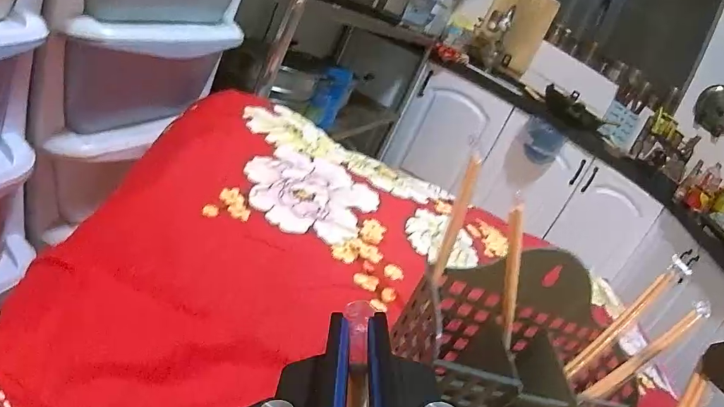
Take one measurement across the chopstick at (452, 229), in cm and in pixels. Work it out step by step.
Actual span ≈ 7.9 cm
Edges: (436, 280), (478, 155)
Span in pixels = √((478 − 436)² + (280 − 155)²) = 132 px
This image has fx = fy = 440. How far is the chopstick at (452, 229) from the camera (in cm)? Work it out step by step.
Distance from the camera = focal length × actual span ÷ span in pixels = 440 × 7.9 ÷ 132 = 26.3 cm
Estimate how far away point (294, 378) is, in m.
0.088
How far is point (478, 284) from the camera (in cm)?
27.8
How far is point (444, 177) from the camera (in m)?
1.920
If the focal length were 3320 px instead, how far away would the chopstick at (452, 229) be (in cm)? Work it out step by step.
Distance from the camera = focal length × actual span ÷ span in pixels = 3320 × 7.9 ÷ 132 = 198.7 cm
